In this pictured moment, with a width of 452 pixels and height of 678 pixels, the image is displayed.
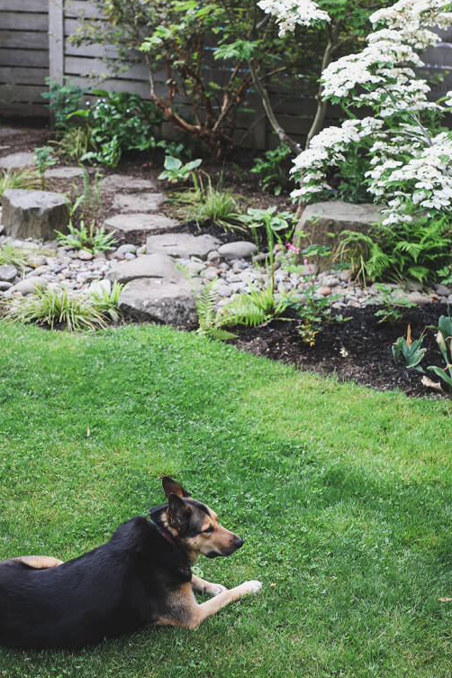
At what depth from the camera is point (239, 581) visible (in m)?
3.53

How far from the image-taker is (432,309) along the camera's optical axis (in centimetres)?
590

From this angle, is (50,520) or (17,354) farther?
(17,354)

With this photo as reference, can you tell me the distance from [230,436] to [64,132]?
6417mm

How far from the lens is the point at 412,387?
5158 millimetres

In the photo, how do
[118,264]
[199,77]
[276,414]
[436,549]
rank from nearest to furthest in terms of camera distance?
[436,549] < [276,414] < [118,264] < [199,77]

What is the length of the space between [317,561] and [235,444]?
3.09ft

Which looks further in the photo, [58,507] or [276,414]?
[276,414]

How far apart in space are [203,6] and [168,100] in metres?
1.45

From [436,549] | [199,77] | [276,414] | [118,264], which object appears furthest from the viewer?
[199,77]

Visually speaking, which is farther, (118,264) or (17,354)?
(118,264)

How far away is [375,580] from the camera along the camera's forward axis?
355 centimetres

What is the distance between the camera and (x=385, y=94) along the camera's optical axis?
15.9 ft

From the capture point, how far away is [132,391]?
4932 mm

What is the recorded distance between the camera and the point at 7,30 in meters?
10.3

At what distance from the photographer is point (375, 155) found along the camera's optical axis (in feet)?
18.1

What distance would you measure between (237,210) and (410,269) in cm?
194

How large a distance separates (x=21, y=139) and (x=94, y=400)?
593cm

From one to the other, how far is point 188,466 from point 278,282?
8.19 ft

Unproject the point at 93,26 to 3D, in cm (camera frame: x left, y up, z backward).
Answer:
(146, 342, -922)

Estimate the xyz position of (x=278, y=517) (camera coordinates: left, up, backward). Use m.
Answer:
(-0.24, -0.80, -3.93)

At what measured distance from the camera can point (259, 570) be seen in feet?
11.8

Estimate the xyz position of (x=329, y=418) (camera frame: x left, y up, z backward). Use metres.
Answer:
(-0.57, -0.43, -4.74)
